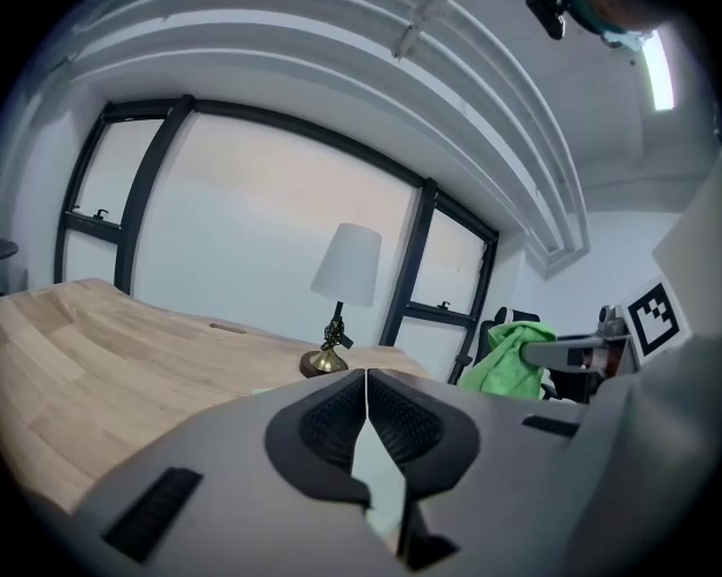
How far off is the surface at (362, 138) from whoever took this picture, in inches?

31.5 inches

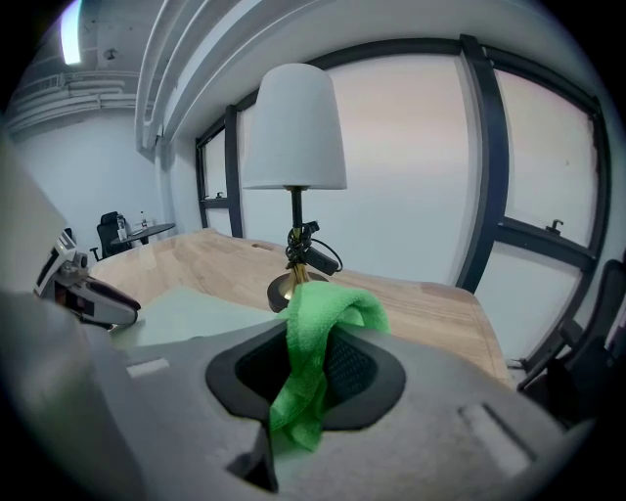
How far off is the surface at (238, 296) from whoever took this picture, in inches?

11.3 inches

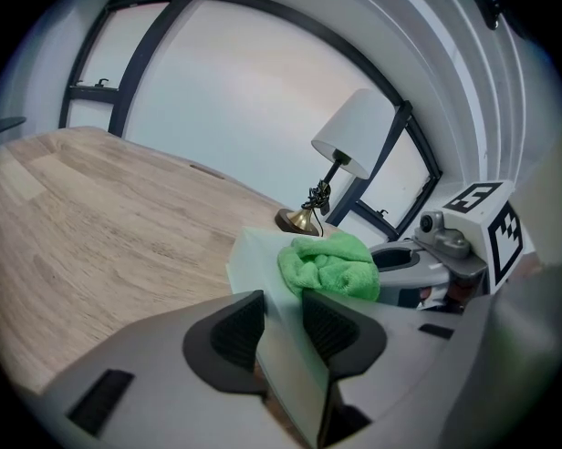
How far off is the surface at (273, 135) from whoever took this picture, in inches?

27.5 inches

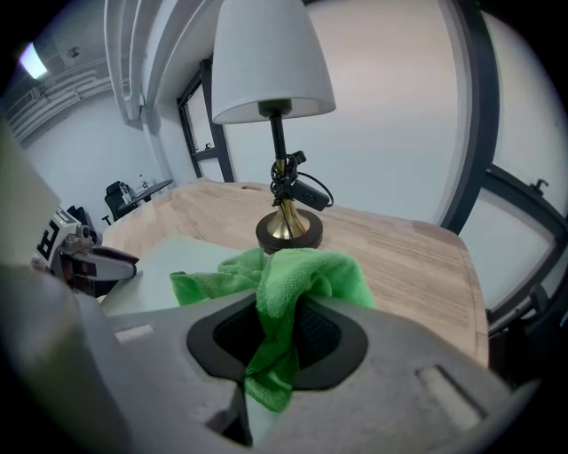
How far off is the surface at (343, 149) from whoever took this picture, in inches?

21.8 inches

